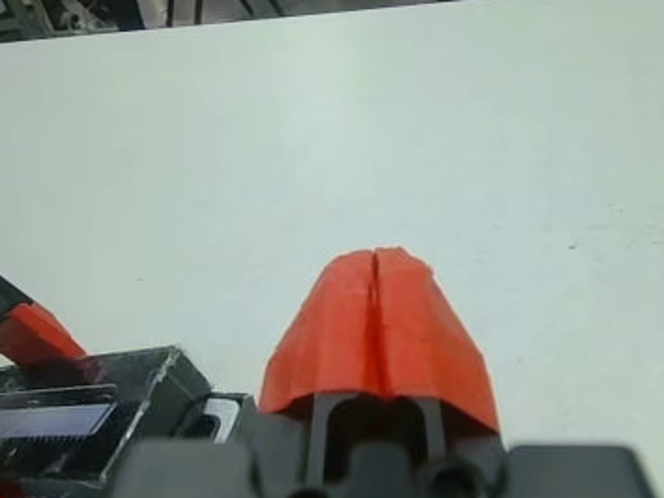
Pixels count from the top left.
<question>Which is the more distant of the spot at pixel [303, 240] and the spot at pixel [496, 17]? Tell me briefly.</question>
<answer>That's the spot at pixel [496, 17].</answer>
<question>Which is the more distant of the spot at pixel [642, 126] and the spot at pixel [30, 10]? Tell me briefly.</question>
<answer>That's the spot at pixel [30, 10].</answer>
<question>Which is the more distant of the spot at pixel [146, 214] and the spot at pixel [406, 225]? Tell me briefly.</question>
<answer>That's the spot at pixel [146, 214].</answer>
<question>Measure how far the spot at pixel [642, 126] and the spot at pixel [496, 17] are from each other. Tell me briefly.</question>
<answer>~246 mm</answer>
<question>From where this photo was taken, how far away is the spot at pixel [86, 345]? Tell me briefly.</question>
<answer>The spot at pixel [86, 345] sits about 286 mm away.</answer>
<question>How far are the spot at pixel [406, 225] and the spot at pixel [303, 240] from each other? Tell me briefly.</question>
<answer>That's roughly 59 mm.</answer>
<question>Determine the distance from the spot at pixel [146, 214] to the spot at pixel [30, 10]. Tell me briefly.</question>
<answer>Around 3967 mm, point to point.</answer>
